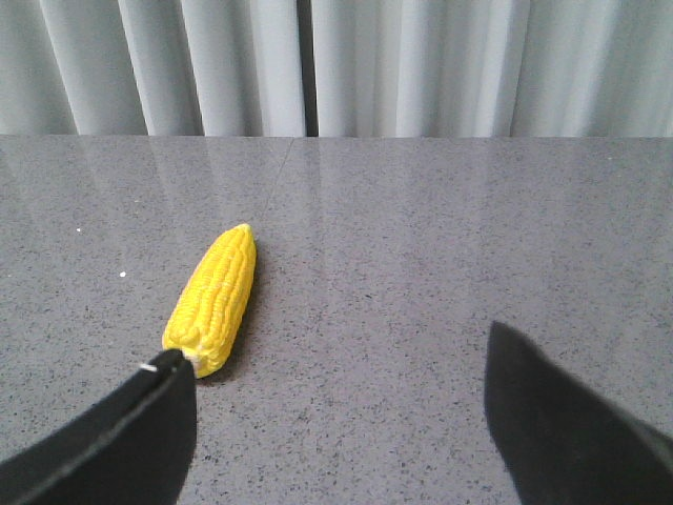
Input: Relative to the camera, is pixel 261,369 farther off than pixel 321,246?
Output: No.
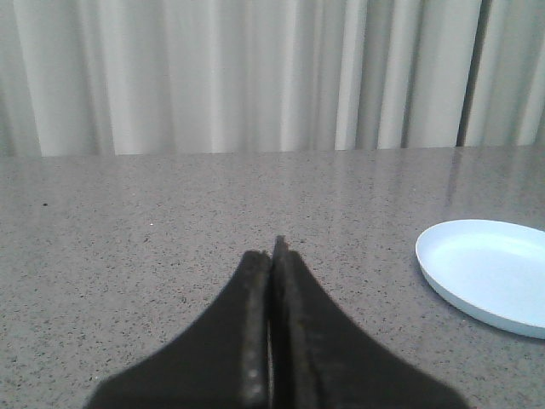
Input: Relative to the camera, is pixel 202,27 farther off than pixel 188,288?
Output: Yes.
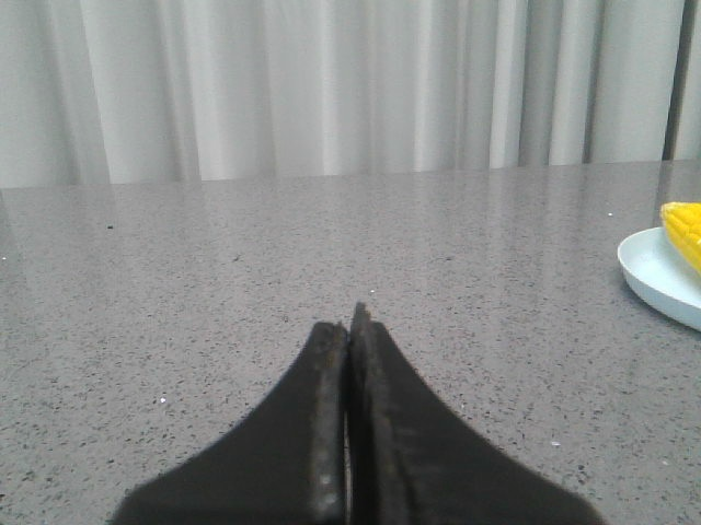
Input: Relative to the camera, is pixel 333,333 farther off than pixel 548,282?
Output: No.
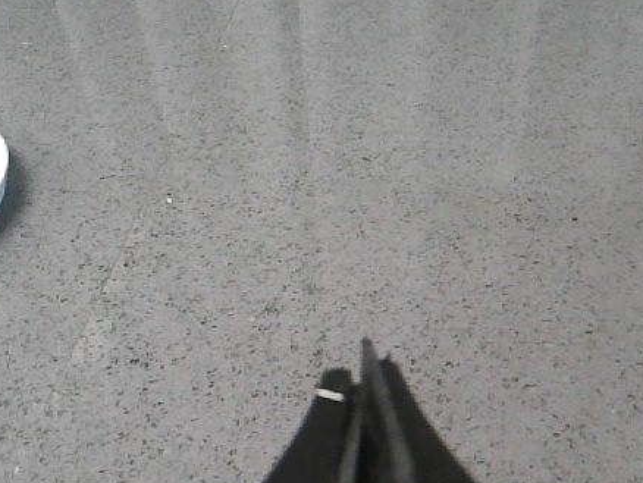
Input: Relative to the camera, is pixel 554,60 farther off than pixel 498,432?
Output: Yes.
